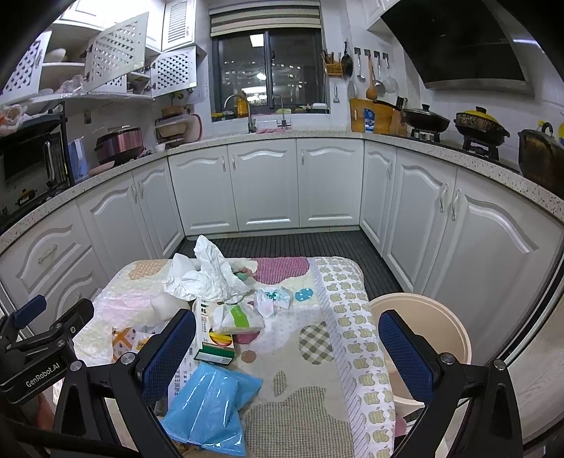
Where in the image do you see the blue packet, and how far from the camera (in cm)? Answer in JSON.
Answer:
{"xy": [208, 405], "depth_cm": 17.4}

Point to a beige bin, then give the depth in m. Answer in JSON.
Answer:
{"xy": [427, 328], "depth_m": 0.414}

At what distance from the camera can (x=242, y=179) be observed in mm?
1406

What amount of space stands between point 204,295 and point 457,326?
19.41 inches

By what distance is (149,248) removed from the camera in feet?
3.63

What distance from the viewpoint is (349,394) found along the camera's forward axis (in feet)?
0.69

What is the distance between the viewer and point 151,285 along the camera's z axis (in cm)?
40.5

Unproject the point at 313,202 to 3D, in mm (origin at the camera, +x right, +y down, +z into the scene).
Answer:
(201, -347, 1508)

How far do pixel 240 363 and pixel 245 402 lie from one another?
0.06 m

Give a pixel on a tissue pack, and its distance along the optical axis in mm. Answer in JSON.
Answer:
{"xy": [236, 317], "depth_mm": 283}

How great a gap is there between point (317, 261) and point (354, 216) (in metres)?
1.25

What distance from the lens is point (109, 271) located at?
2.450ft

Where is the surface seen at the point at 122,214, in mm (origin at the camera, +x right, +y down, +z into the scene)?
(-805, -182, 849)

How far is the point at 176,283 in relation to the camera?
0.30m

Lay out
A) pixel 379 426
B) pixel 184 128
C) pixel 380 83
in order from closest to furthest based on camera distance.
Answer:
pixel 379 426
pixel 380 83
pixel 184 128

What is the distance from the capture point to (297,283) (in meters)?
0.39

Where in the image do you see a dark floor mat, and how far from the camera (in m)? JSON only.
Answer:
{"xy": [282, 247], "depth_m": 1.494}

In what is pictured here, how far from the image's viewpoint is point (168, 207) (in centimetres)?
134.7

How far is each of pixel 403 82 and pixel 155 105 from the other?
2.06 metres

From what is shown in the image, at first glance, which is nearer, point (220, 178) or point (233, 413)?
point (233, 413)

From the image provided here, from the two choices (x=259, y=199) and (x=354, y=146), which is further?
(x=259, y=199)
